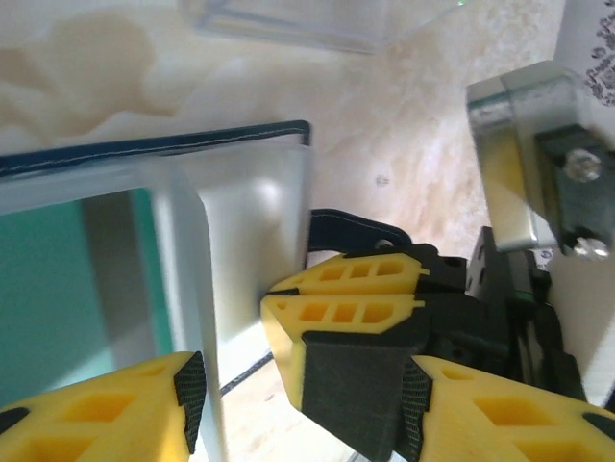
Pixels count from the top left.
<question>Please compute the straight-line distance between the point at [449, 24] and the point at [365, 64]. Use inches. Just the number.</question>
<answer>3.9</answer>
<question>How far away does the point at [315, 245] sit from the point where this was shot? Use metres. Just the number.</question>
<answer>0.177</answer>
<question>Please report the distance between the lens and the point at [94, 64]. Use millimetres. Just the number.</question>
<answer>94</answer>
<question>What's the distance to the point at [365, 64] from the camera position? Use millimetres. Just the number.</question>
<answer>181</answer>
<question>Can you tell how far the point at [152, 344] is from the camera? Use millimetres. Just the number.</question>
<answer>117</answer>
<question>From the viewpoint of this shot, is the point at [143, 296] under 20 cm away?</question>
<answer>Yes</answer>
